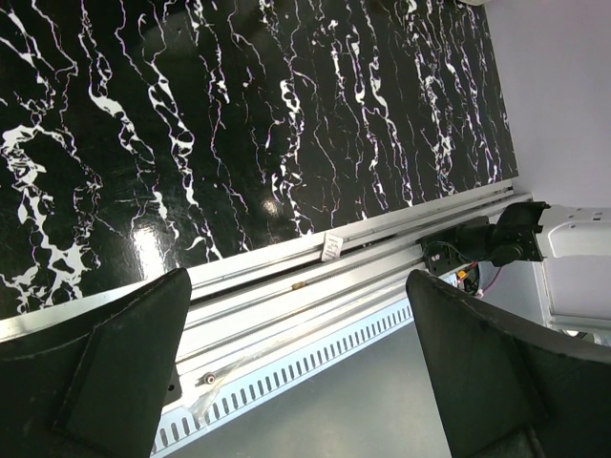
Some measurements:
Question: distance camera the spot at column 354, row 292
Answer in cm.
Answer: 51.7 cm, roughly.

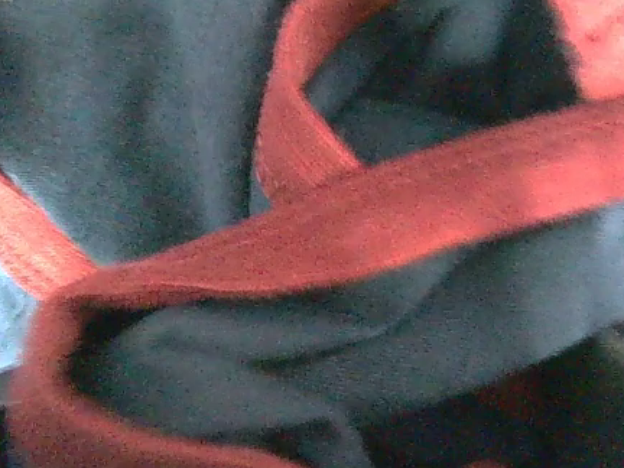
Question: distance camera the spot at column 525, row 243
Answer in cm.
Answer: 8.2 cm, roughly.

